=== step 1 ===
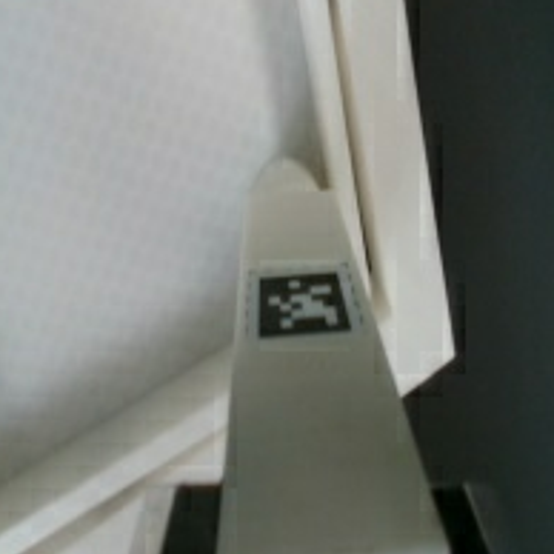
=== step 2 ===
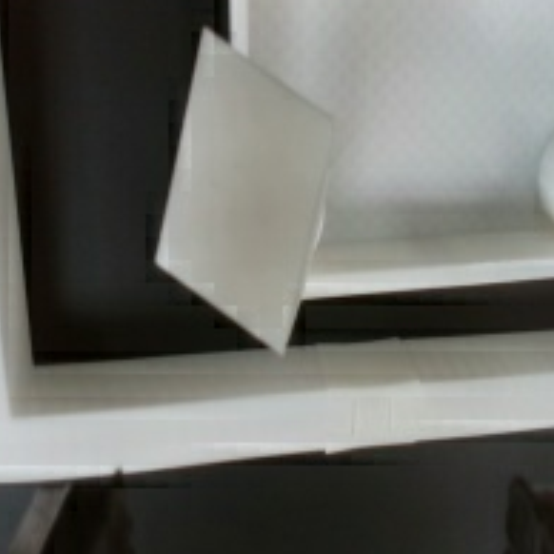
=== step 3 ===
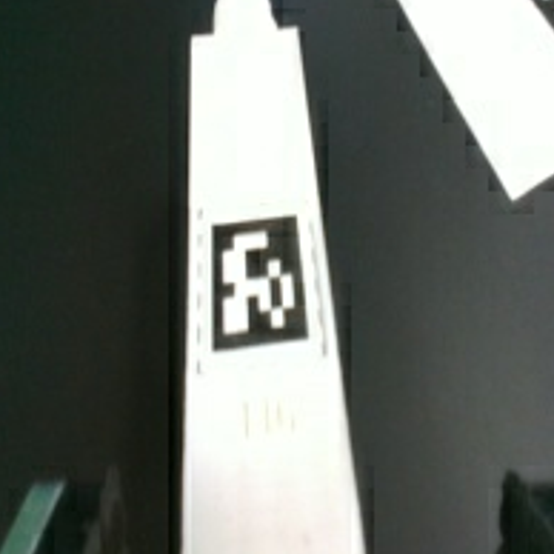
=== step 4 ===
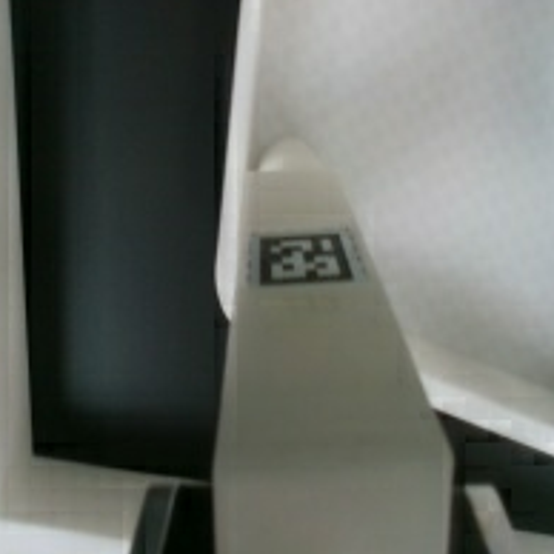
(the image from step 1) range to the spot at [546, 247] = 197 millimeters
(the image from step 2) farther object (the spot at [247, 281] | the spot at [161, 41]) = the spot at [161, 41]
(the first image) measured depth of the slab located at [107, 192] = 175 millimeters
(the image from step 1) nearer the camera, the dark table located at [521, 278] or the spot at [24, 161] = the spot at [24, 161]
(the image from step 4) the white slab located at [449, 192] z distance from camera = 189 millimeters
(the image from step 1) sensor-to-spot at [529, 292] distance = 200 millimeters
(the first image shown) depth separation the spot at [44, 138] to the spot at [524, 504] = 51 millimeters
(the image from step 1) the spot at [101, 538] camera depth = 173 millimeters
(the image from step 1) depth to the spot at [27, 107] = 167 millimeters
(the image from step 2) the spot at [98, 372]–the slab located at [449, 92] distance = 203 millimeters
